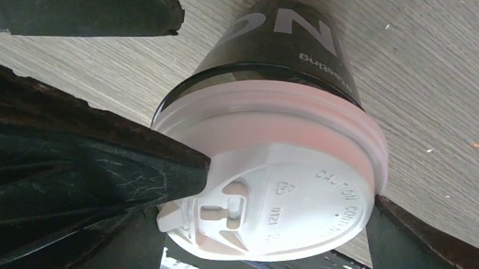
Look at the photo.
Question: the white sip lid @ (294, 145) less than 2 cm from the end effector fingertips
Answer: Nope

